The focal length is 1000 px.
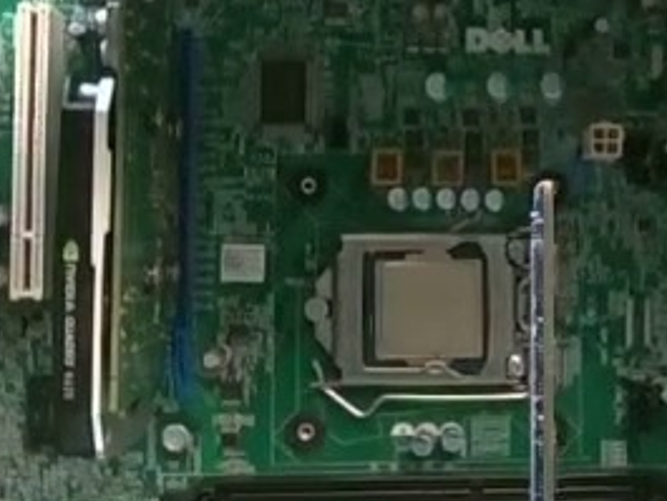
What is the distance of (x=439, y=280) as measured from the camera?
12.03 inches

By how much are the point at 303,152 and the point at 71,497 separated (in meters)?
0.125

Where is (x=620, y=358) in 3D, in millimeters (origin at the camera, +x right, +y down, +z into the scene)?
(91, 34, 309)

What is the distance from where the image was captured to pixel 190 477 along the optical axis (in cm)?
31.4

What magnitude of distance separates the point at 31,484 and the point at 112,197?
0.116 meters

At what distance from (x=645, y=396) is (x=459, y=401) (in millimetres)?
59

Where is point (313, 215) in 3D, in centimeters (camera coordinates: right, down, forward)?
(-0.5, -1.1, 31.3)

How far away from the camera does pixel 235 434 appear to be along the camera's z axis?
1.028 ft

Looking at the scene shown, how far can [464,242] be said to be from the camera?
0.305 meters

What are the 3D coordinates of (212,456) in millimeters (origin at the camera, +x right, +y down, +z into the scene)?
(-35, 62, 314)

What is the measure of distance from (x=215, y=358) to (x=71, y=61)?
0.099 meters

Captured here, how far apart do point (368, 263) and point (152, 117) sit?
0.264 ft

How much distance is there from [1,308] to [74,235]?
0.273 ft

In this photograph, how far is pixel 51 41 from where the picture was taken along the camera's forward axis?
0.303 meters

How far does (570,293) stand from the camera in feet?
1.012

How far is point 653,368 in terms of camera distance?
30.8 cm

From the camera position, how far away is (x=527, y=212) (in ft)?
1.008

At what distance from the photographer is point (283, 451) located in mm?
313
